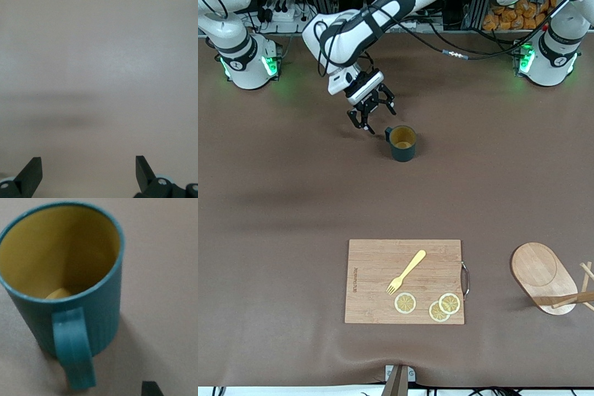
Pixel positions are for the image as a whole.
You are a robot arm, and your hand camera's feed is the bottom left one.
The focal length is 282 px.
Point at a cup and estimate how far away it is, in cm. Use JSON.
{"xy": [60, 279], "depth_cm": 25.6}
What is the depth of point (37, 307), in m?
0.15
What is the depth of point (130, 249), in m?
0.29
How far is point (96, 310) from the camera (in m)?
0.17
